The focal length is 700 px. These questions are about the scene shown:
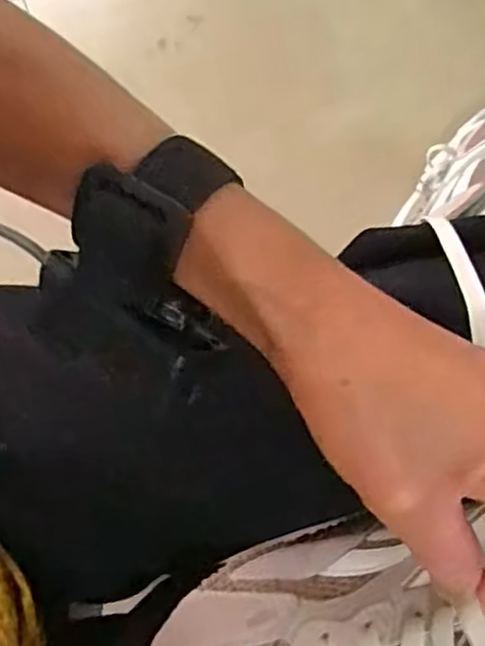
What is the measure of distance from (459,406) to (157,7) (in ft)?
2.491

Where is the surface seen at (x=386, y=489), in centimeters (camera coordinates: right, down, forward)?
(4.0, 4.6, 19.0)

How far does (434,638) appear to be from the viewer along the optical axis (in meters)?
0.239

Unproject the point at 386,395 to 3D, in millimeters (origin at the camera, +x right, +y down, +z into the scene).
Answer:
(40, 20, 190)

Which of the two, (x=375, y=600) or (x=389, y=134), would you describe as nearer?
(x=375, y=600)

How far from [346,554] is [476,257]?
0.140 m

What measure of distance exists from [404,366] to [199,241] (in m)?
0.069

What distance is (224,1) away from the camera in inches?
32.30

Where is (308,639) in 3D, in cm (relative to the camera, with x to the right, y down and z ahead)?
(2.5, 11.6, 25.7)

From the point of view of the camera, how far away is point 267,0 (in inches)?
32.32

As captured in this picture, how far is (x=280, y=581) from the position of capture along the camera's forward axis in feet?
0.925

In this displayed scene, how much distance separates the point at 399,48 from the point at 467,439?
717 mm

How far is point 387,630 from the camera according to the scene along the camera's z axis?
0.805 ft

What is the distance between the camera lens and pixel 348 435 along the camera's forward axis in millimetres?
193

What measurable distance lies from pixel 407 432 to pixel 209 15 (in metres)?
0.743

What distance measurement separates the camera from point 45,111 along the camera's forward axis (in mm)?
204

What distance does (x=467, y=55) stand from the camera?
0.786 m

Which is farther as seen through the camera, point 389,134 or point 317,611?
point 389,134

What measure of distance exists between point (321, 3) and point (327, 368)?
74.2 centimetres

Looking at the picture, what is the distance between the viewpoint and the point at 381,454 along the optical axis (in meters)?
0.189
